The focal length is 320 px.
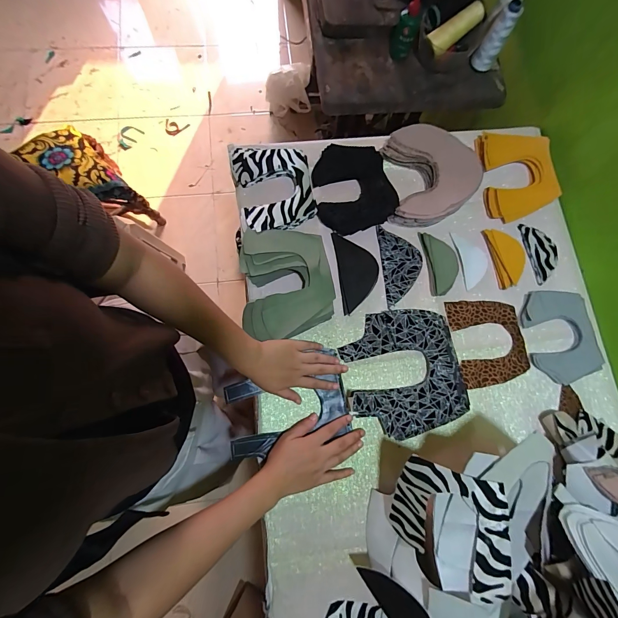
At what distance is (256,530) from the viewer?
3.718 ft

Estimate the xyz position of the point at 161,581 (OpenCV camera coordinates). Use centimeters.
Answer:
(-15.3, 28.1, 32.8)

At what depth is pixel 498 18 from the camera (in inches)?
23.09

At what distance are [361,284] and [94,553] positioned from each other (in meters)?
0.484

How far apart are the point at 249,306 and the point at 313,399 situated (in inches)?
7.18

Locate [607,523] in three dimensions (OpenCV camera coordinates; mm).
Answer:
(373, 268, 398)

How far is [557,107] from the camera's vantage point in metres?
0.600

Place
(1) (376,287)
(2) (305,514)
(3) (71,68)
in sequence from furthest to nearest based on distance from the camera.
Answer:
(3) (71,68), (1) (376,287), (2) (305,514)

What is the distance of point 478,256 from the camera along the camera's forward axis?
0.571 metres

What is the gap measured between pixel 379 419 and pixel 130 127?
158.1 centimetres

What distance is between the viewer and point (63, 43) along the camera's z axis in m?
1.468

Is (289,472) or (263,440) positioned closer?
(289,472)

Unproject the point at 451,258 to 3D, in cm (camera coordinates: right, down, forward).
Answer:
(25.2, -8.9, 56.1)

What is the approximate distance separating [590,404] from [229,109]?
1.621m

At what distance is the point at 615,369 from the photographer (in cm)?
52.3

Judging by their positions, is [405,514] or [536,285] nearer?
[405,514]

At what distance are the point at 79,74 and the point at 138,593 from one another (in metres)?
1.957

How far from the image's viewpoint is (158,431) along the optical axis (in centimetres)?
30.2

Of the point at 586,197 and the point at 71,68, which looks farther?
the point at 71,68

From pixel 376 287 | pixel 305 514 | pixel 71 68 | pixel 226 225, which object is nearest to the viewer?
pixel 305 514

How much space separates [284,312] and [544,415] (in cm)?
44.1

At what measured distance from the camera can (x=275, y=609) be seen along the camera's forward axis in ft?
1.447

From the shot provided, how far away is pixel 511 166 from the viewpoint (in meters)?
0.606
